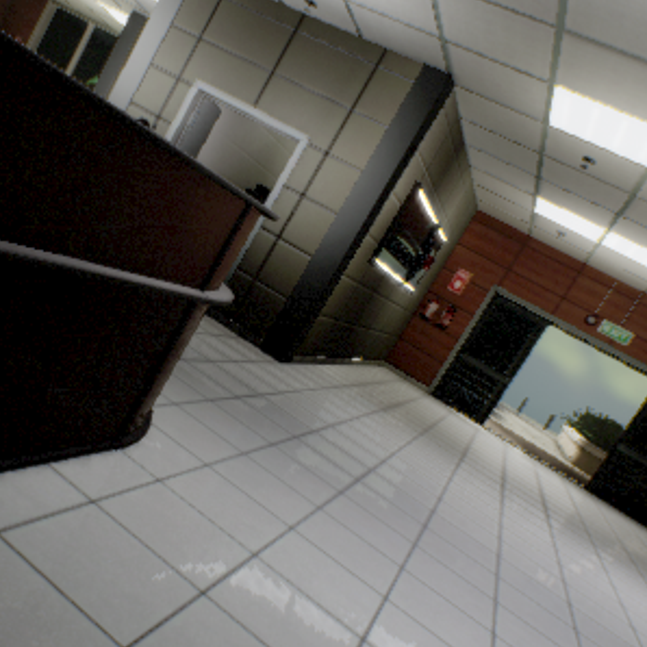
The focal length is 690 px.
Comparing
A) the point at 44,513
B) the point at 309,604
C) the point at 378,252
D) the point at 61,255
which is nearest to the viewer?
the point at 61,255

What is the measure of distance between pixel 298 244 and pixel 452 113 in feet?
7.58

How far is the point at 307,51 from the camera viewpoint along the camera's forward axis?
738cm

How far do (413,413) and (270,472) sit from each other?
577 cm

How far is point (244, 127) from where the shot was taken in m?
10.7

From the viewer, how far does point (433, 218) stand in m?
9.65

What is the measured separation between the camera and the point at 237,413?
14.8 feet

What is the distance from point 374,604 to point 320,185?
16.5 ft

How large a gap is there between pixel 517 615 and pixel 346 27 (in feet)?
18.6

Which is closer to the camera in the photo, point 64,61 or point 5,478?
point 5,478

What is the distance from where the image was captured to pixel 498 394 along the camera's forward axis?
12975 millimetres

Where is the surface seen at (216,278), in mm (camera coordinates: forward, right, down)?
(2916, -473, -189)

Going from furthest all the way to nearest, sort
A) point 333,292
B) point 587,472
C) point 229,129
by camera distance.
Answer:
point 587,472 → point 229,129 → point 333,292

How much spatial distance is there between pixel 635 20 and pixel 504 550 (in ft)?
11.6

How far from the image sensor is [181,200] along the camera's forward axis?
2.29m

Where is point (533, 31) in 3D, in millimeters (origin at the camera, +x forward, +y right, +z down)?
(5258, 1457, -2099)

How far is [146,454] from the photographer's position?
3.01 metres

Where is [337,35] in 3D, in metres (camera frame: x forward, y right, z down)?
(7.31, 0.09, -2.99)

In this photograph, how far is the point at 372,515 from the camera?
411 cm

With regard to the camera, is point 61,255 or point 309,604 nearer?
point 61,255

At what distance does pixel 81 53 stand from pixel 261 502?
49.7ft

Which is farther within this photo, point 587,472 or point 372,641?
point 587,472

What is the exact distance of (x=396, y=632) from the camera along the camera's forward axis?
283cm
